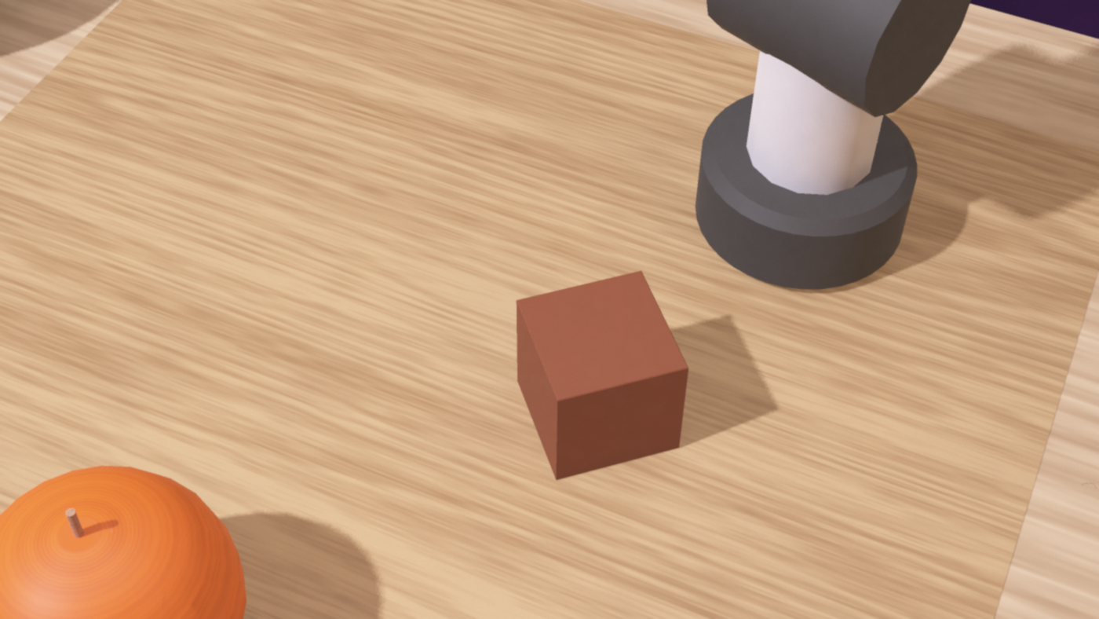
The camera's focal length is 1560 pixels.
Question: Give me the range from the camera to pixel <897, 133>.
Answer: 55.4 cm

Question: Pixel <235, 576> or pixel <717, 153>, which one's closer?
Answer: pixel <235, 576>

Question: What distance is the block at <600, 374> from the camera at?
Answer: 47.3 cm

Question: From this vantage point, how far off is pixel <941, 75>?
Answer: 62.8 cm

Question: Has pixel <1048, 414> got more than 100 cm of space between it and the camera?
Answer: no

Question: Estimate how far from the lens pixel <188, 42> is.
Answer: 63.7 cm

